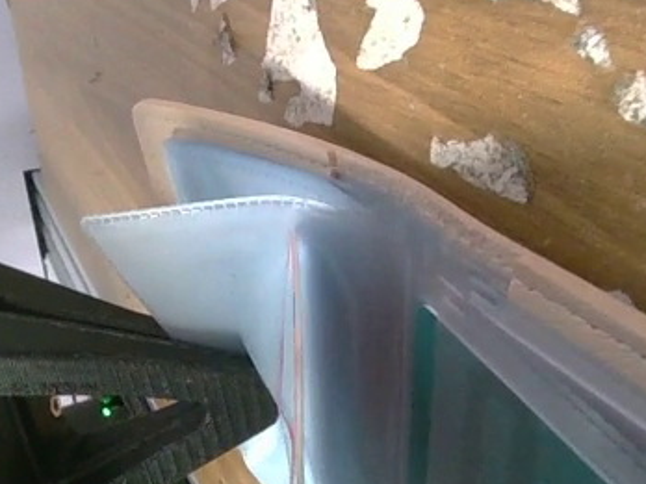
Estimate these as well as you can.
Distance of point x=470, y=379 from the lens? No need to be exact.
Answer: 0.09 m
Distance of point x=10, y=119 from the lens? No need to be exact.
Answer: 0.57 m
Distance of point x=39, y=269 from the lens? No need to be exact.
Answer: 0.64 m
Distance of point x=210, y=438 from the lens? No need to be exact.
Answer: 0.15 m
